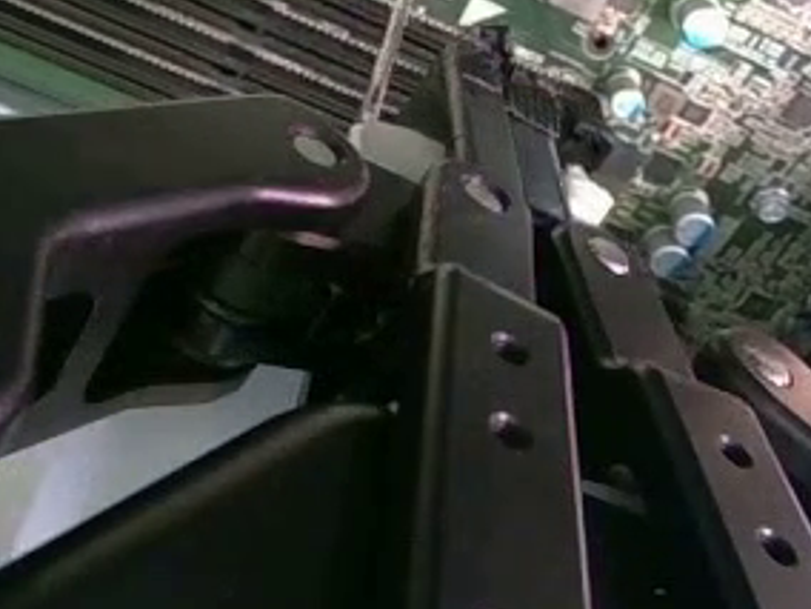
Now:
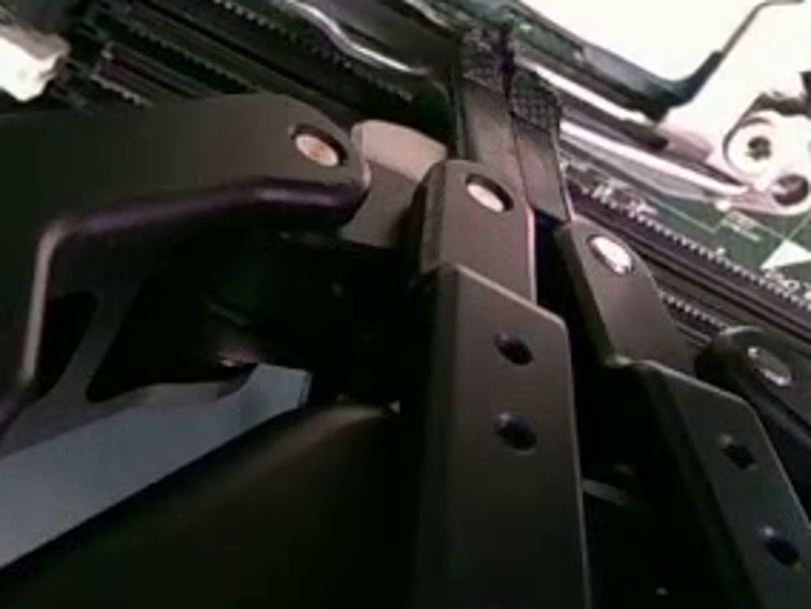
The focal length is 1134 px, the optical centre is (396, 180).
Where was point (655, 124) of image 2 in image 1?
out of view
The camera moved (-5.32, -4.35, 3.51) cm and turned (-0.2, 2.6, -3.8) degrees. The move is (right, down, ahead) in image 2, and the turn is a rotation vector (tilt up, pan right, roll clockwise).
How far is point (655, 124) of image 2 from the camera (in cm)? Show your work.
In image 1: out of view, so can't triangulate
Estimated depth ≈ 15.8 cm
